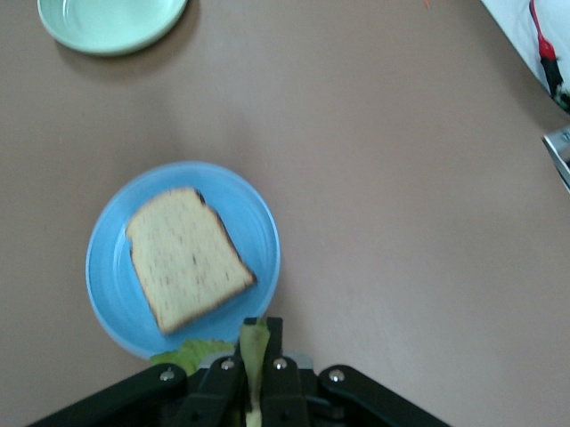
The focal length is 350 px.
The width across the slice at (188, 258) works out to 10.0cm.
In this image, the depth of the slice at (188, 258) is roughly 34.3cm.
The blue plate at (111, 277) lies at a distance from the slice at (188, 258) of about 8.2cm.
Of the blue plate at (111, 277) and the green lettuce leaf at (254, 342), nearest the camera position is the green lettuce leaf.
